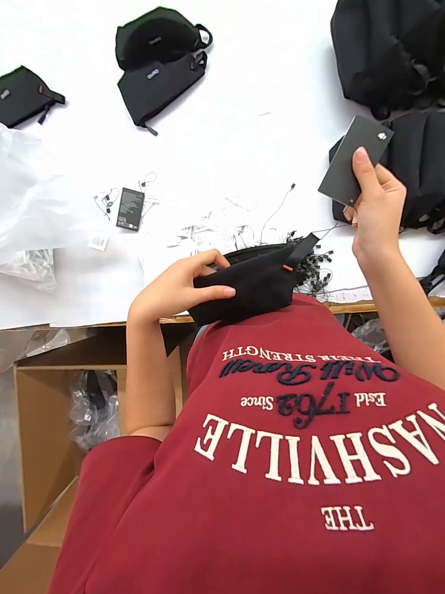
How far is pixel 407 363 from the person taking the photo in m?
0.32

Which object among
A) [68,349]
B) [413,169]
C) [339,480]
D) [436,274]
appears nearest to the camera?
[339,480]

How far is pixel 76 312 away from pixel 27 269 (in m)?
0.14

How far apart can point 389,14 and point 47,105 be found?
72.1cm

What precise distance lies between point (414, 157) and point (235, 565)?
61.7 cm

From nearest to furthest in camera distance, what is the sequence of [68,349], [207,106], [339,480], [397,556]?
[397,556]
[339,480]
[207,106]
[68,349]

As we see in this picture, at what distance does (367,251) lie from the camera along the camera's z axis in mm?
299

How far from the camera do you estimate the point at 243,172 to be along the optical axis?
0.56 meters

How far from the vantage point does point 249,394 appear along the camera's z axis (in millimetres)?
200

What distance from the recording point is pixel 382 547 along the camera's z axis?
5.22 inches

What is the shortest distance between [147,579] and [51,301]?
614mm

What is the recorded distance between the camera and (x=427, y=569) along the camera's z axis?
0.12 metres

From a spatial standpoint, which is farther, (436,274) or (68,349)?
(68,349)

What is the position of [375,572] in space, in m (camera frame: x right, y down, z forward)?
(0.079, 0.143, 0.126)

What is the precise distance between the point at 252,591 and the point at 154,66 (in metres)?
0.78

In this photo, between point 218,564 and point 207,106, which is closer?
point 218,564

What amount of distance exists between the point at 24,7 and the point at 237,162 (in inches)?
41.01

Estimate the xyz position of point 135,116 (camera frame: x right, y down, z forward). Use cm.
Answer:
(-20.0, -41.5, 56.0)

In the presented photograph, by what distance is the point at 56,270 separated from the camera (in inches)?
23.50

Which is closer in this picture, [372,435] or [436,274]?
[372,435]

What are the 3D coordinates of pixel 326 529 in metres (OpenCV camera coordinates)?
(0.061, 0.137, 0.143)

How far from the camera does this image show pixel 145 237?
57.6 cm

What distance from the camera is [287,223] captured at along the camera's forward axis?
0.54 metres
